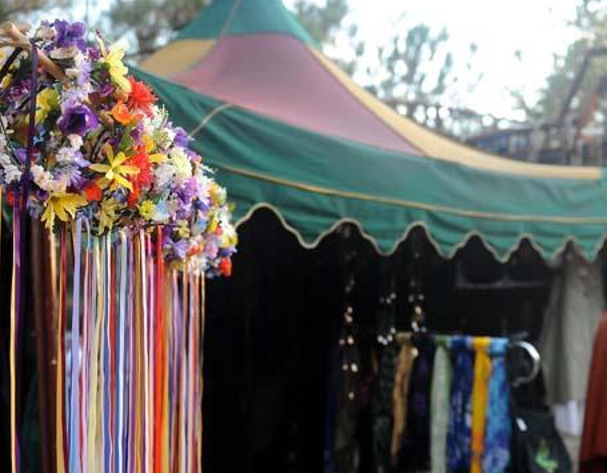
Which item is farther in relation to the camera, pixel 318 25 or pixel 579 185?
pixel 318 25

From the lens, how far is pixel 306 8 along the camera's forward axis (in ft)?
47.3

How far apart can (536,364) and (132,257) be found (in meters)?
1.84

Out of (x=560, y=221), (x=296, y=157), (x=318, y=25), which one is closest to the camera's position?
(x=296, y=157)

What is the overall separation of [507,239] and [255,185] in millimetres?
1783

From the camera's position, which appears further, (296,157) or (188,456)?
(296,157)

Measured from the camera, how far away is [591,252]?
4.48 m

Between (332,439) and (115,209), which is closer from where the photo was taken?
(115,209)

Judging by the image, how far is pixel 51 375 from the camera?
5.69ft

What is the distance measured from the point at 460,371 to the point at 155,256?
1.85 meters

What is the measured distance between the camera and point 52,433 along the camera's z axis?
1722 mm

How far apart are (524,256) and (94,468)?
14.4ft

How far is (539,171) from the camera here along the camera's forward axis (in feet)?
15.0

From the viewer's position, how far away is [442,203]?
3709 mm

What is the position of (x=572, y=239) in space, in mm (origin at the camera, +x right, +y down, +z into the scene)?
(1833, 17, 4391)

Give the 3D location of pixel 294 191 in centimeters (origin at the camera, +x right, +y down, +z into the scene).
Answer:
(-4, -21, 309)

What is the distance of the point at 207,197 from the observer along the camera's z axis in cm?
230

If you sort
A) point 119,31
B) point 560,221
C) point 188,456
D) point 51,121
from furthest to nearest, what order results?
1. point 119,31
2. point 560,221
3. point 188,456
4. point 51,121

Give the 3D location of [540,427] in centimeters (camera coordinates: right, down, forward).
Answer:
(106, 85, 288)

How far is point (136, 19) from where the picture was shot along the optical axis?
8.72m

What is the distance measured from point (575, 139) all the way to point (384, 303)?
17.4 ft

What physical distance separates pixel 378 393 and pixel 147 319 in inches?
81.4

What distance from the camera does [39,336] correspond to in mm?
1762
